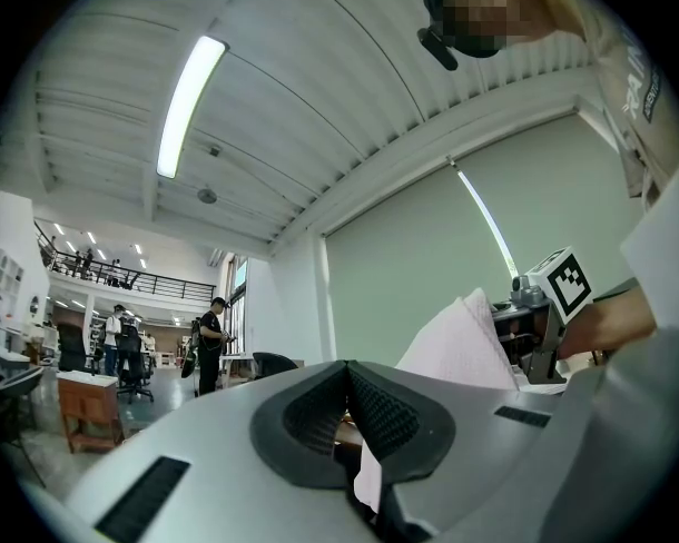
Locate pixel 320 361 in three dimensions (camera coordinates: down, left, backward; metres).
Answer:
(0.960, 0.213, -1.658)

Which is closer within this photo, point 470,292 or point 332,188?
point 470,292

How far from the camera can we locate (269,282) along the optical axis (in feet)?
9.264

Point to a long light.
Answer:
[189,105]

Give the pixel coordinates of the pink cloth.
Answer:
(462,348)

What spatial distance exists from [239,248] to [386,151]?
8.070 ft

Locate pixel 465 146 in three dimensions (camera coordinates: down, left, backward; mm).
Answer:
(-1233, -1207, -1176)

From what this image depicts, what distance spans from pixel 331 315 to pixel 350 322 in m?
0.283

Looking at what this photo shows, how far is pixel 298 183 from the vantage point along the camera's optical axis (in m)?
1.847

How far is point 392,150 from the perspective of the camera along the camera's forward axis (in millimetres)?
1483

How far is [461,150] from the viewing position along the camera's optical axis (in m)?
1.214

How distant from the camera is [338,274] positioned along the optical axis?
6.624ft

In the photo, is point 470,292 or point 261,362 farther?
point 470,292

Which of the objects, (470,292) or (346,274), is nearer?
(470,292)

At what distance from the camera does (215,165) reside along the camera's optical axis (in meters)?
1.382

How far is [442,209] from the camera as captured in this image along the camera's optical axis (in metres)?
1.350

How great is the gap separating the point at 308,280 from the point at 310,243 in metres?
0.522

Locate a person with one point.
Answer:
(212, 342)

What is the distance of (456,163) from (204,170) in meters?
2.613

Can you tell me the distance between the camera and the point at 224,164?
1404 millimetres
